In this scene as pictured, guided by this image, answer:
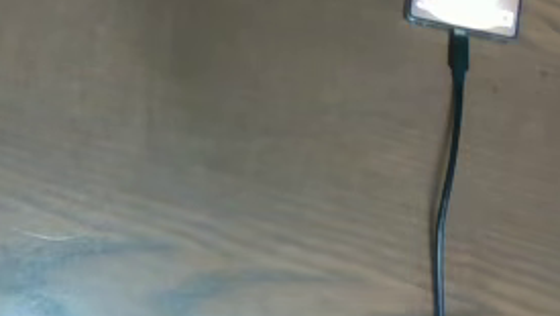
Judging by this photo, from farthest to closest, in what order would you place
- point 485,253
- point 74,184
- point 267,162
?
1. point 485,253
2. point 267,162
3. point 74,184

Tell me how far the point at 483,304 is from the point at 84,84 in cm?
28.8

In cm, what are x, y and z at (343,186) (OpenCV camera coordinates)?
(3.9, 1.8, 42.0)

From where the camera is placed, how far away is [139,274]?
15.33 inches

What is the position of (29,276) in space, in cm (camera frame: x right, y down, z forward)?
(-14.6, 6.9, 37.6)

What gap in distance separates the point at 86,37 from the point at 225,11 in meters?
0.086

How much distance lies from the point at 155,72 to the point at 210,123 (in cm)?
4.5

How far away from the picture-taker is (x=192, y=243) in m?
0.397

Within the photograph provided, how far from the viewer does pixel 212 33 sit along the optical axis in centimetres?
41.0

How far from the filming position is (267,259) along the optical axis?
16.00 inches

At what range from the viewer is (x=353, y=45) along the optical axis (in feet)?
1.408

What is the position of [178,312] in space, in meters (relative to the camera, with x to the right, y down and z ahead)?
(-0.061, 0.093, 0.392)

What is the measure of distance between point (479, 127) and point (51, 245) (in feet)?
0.923

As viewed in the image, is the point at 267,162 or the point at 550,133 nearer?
the point at 267,162

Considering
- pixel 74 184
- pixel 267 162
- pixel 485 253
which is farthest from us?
pixel 485 253

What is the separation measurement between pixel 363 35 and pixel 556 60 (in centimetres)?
13.8

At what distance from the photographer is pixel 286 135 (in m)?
0.415

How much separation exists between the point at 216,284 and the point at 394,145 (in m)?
0.143

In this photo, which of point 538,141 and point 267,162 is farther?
point 538,141

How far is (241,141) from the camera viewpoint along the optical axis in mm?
409

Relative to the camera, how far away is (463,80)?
44.2cm

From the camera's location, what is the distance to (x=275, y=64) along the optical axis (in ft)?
1.369

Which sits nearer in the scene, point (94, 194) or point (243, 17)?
point (94, 194)
